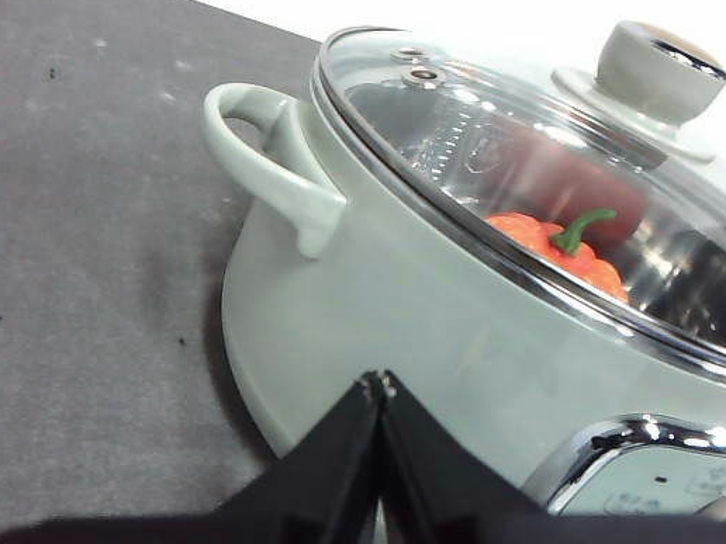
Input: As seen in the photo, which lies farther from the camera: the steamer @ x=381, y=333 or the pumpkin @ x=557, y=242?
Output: pumpkin
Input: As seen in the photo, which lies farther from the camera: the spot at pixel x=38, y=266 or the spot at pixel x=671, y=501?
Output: spot at pixel x=38, y=266
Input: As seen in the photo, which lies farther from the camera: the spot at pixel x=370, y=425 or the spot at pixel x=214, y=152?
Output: spot at pixel x=214, y=152
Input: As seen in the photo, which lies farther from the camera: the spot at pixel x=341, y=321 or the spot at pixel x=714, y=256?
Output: spot at pixel x=714, y=256
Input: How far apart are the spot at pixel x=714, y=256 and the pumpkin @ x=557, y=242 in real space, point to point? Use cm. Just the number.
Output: 9.7
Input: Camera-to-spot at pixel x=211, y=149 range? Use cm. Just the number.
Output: 19.7
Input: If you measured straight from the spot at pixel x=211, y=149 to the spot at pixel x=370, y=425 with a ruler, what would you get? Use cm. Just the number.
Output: 11.9
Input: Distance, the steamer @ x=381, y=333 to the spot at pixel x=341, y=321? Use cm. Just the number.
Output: 1.7
